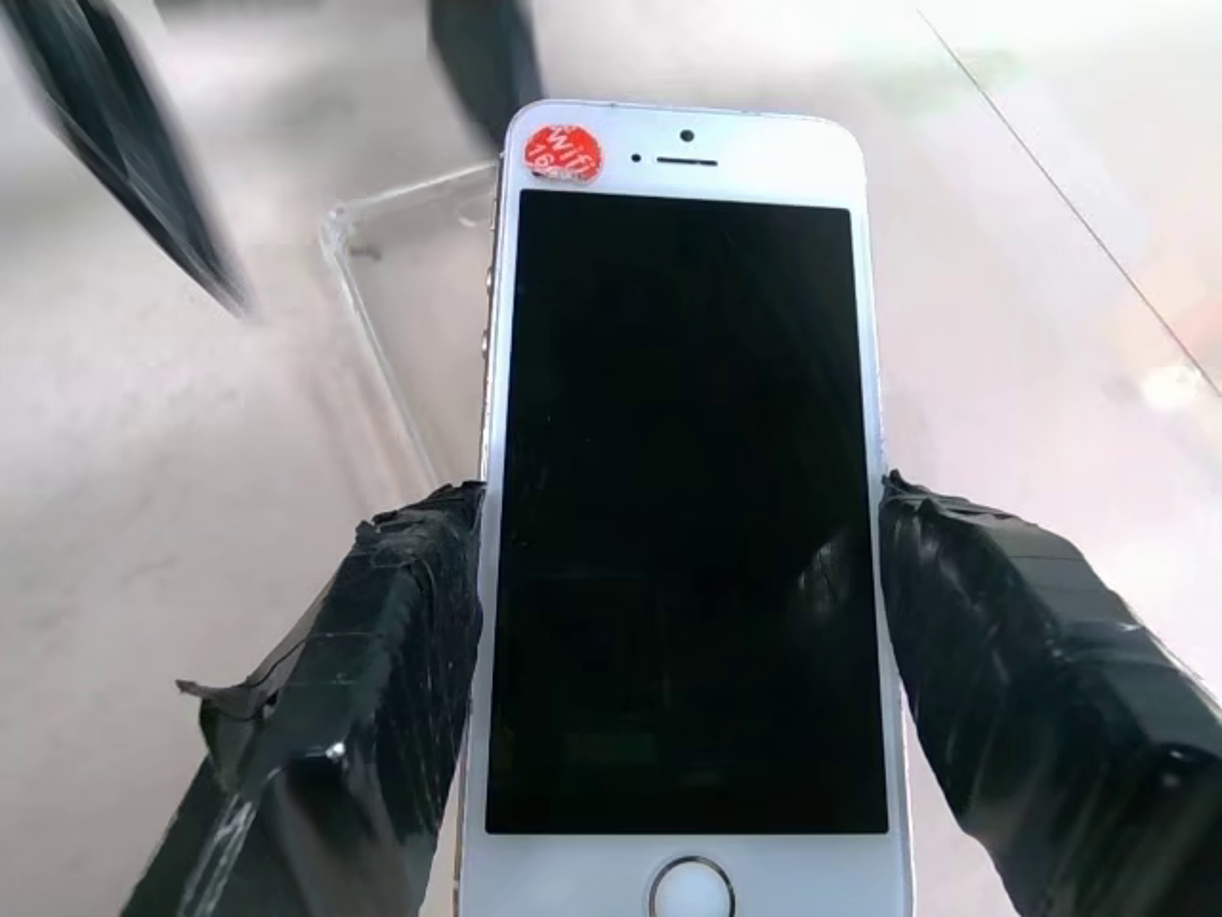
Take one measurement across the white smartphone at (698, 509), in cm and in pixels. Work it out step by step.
Actual size ≈ 5.2 cm
Endpoints: (487, 509), (877, 509)
Apparent size = 877 - 487 = 390 px
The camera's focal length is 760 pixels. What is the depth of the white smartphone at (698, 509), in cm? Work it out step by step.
Distance = focal length * actual size / apparent size = 760 * 5.2 / 390 = 10.1 cm
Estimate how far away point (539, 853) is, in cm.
8.9
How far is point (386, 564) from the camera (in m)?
0.072
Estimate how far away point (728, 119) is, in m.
0.117
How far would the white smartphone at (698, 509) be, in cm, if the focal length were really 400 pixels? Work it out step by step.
Distance = focal length * actual size / apparent size = 400 * 5.2 / 390 = 5.3 cm
